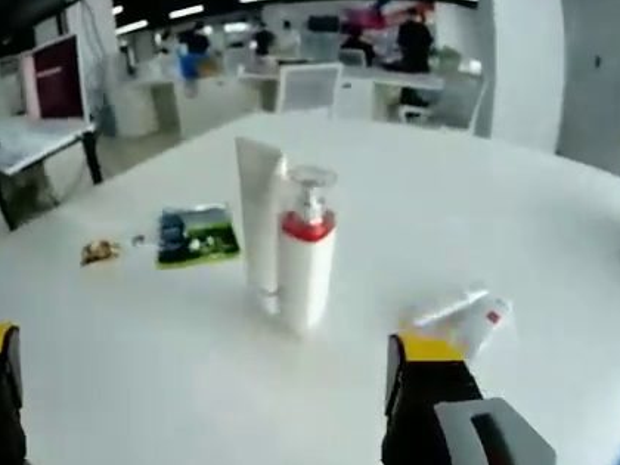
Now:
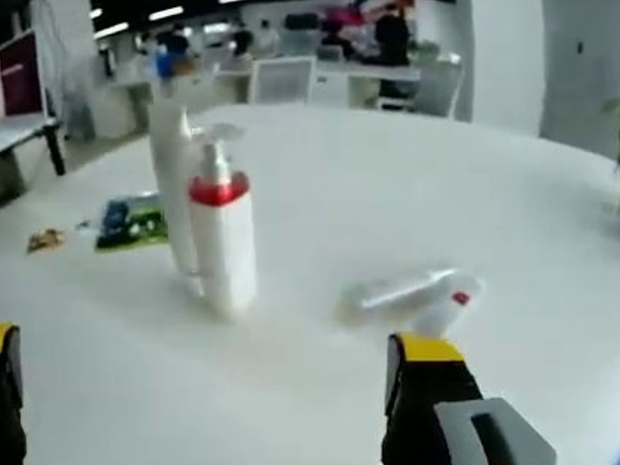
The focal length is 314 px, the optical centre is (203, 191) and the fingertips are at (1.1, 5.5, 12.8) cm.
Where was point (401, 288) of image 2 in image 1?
[444, 307]
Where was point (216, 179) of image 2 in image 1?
[310, 218]
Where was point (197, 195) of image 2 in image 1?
[290, 230]
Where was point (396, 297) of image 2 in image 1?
[440, 316]
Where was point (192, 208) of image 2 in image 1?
[282, 240]
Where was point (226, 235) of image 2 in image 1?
[314, 266]
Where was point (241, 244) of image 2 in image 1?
[323, 272]
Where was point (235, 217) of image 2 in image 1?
[323, 250]
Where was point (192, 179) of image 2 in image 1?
[285, 214]
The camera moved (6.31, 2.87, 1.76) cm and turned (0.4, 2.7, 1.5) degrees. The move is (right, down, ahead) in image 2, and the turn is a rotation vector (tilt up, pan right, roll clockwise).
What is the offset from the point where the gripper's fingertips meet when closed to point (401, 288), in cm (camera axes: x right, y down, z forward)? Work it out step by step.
Same point in image 1: (444, 307)
Lens distortion: too large to triangulate
Depth by eye ≈ 22.2 cm
Right of the camera ≈ 16.9 cm
Down from the camera ≈ 8.3 cm
From the fingertips = (right, down, depth) - fingertips = (16.9, 8.3, 22.2) - (1.1, 5.5, 12.8) = (15.8, 2.8, 9.4) cm
Is that point where the fingertips would close? no
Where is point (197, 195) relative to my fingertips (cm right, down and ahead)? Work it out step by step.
Same point in image 1: (290, 230)
Lens distortion: small
Corrected for the turn = (290, 230) rotated by (-0.4, -2.7, -1.5) degrees = (275, 230)
Shift in x = 275 - 197 = 78 px
Pixels from centre = 275 - 203 = 72 px
Depth = (focal length * move right - pixels from centre * move ahead) / shift = (314 * 6.31 - 72 * 1.76) / 78 = (1981.34 - 126.72) / 78 = 1854.62 / 78 = 23.8 cm
Right of the camera = (x - centre x) * depth / focal length = (197 - 203) * 23.8 / 314 = -0.5 cm
Down from the camera = (y - centre y) * depth / focal length = (195 - 191) * 23.8 / 314 = 0.3 cm
From the fingertips = (right, down, depth) - fingertips = (-0.5, 0.3, 23.8) - (1.1, 5.5, 12.8) = (-1.6, -5.2, 11.0) cm
Is that point where the fingertips would close? no
